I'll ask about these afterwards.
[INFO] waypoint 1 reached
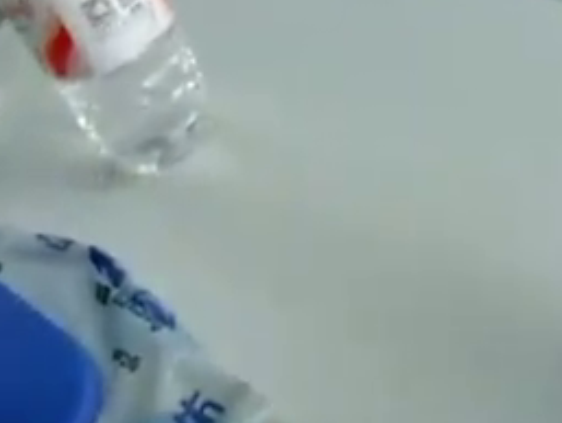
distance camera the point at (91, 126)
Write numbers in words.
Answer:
one hundred eighty-nine millimetres
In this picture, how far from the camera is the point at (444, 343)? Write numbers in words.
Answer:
one hundred thirty-four millimetres
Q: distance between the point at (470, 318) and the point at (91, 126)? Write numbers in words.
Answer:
one hundred sixty-nine millimetres
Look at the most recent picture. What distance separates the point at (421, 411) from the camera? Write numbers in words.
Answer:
one hundred twenty-three millimetres
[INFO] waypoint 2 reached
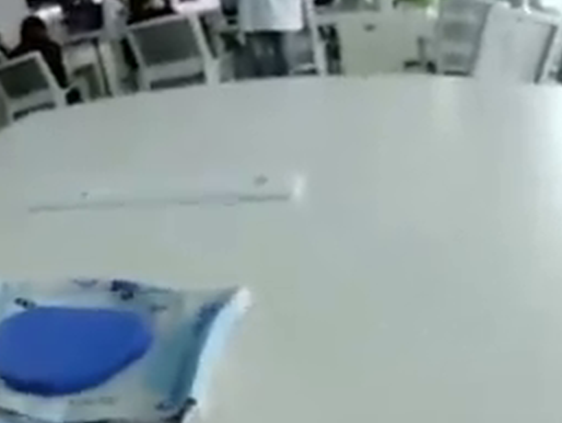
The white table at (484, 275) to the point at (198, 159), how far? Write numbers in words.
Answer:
three hundred fifty-nine millimetres
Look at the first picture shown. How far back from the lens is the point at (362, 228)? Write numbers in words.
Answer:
one hundred sixty-eight millimetres
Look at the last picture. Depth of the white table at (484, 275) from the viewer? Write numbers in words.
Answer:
two hundred ninety-eight millimetres
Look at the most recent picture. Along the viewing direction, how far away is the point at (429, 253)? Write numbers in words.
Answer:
three hundred twenty-eight millimetres
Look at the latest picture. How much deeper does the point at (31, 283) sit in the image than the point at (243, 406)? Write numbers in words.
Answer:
eighty-seven millimetres
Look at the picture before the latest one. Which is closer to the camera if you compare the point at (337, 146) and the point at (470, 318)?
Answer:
the point at (470, 318)
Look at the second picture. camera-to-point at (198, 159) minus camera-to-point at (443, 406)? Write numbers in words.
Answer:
three hundred forty millimetres
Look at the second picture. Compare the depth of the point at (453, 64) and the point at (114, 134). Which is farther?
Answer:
the point at (453, 64)
